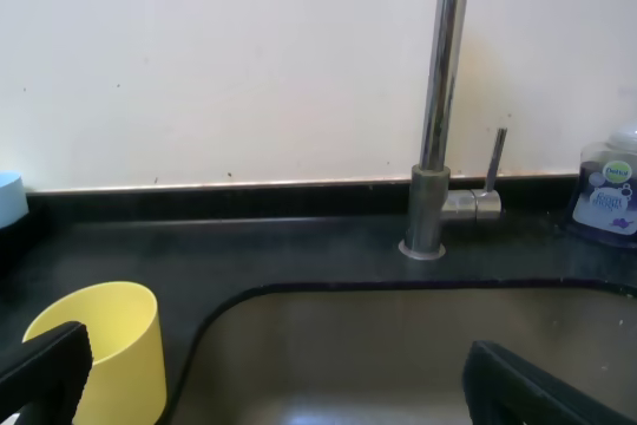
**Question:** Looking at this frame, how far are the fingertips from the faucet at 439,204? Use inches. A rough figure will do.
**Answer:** 13 inches

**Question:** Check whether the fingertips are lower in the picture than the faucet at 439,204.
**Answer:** Yes

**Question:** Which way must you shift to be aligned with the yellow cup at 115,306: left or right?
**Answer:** Left

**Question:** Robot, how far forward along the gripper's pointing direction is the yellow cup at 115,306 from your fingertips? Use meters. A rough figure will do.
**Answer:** 0.13 meters

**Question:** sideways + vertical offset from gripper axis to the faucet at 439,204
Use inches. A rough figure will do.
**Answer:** Right 6 inches, down 4 inches

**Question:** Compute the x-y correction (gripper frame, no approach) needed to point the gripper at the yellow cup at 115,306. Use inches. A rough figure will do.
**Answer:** Left 4 inches, down 4 inches

